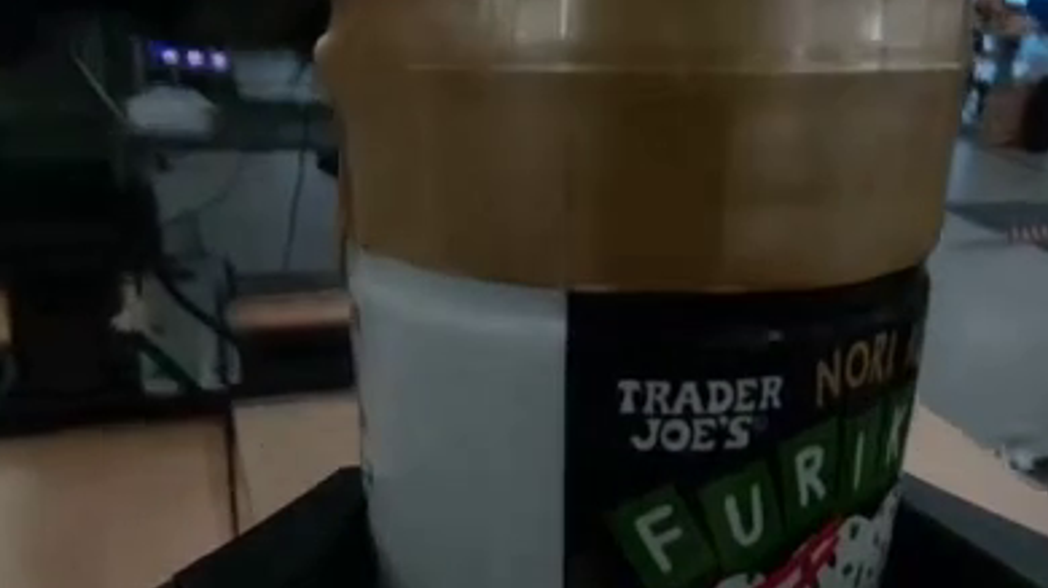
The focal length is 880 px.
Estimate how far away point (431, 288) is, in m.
0.077
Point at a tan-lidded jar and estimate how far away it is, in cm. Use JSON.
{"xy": [648, 122], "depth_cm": 6.6}
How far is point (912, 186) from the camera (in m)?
0.076
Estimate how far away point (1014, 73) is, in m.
4.705
